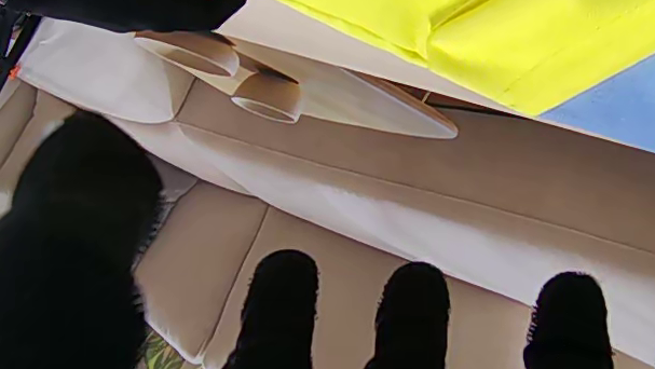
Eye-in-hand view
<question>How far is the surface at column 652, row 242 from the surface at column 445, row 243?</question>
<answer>They're about 0.207 m apart.</answer>
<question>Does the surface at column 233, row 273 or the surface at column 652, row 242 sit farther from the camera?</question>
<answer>The surface at column 233, row 273 is deeper.</answer>
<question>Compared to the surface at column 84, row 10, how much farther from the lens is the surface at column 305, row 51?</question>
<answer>About 0.274 m further away.</answer>
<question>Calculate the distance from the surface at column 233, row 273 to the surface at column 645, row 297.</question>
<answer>About 0.491 m apart.</answer>
